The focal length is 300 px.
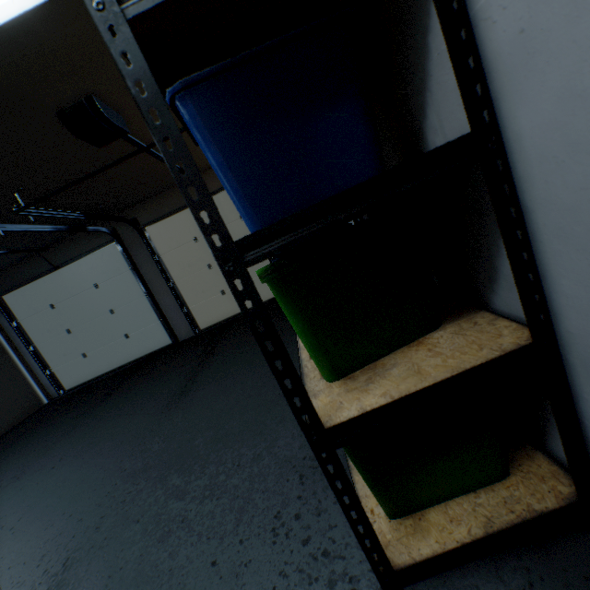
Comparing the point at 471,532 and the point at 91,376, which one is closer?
the point at 471,532

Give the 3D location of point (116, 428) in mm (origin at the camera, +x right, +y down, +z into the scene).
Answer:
(-1718, 1283, 2842)

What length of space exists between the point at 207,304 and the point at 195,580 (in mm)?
4553

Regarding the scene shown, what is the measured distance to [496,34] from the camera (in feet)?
1.67

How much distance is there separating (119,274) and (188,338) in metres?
1.66

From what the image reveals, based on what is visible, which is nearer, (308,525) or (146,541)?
(308,525)

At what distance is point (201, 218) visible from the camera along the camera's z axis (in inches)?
22.6

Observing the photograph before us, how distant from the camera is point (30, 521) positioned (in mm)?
1951

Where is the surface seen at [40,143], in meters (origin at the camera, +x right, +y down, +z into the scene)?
(-2.07, -1.23, 2.39)

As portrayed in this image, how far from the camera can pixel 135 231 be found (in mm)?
5105

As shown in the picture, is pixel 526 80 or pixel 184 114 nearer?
pixel 526 80

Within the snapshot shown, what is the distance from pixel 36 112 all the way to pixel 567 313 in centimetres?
307

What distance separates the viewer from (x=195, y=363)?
12.2ft

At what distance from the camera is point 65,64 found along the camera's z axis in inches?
70.7

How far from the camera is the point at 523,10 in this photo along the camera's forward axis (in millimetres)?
452

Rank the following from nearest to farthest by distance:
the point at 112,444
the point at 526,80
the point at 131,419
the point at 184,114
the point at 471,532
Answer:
the point at 526,80 < the point at 184,114 < the point at 471,532 < the point at 112,444 < the point at 131,419

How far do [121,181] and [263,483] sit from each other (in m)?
3.97

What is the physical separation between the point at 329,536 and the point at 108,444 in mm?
2365

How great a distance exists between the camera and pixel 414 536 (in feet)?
2.73

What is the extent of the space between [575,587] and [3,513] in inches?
132

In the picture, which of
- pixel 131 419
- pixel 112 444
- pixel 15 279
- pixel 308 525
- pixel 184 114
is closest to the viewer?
pixel 184 114

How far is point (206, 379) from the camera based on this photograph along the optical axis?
303 centimetres

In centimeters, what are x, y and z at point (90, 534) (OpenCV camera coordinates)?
(-109, 128, 158)
